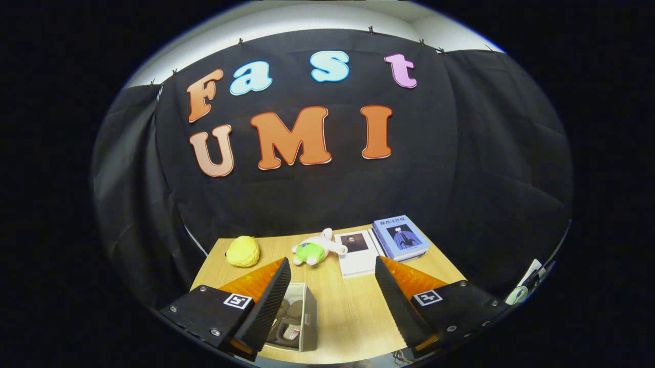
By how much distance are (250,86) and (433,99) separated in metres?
0.974

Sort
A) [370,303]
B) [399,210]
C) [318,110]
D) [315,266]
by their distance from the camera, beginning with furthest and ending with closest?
[399,210] → [318,110] → [315,266] → [370,303]

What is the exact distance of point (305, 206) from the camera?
856mm

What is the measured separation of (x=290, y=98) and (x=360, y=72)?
14.89 inches

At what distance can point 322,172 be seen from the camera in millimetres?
797

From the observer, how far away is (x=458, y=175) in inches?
32.94

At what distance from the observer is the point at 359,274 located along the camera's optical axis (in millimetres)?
536

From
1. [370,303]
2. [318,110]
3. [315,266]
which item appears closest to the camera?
[370,303]

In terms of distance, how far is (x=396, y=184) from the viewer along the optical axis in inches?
33.91

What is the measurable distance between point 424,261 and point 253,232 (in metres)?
0.908

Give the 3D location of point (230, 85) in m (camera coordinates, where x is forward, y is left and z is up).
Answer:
(0.564, 0.520, 0.620)

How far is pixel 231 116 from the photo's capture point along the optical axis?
63.6cm

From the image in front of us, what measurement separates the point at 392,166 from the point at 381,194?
7.16 inches

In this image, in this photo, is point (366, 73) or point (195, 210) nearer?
point (366, 73)

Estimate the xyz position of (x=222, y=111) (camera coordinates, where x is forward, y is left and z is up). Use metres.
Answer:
(0.618, 0.554, 0.458)

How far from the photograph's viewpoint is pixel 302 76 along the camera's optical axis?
1.976 feet

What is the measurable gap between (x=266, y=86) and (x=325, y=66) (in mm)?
303

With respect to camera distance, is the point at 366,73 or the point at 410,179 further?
the point at 410,179

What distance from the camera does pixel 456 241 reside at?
2.821 ft

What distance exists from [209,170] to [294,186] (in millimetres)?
500

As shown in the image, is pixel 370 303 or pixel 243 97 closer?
pixel 370 303

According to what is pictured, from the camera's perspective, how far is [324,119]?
70.0 centimetres

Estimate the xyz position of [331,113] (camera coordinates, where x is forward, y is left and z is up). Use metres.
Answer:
(0.691, 0.004, 0.407)
